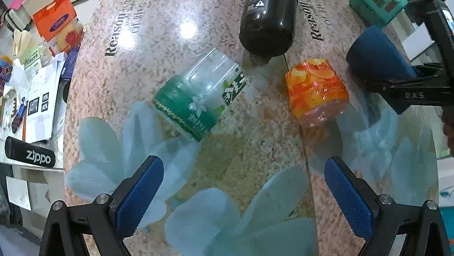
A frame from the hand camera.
If you swept your eyes down from the top edge of the picture, which of the black flask or the orange packet at (315, 93) would you come to first?
the black flask
Would the orange packet at (315, 93) have to move leftward in the picture to reach its centre?
yes
Turn this picture through a half turn: is the orange packet at (315, 93) then on the left or right of it?
left
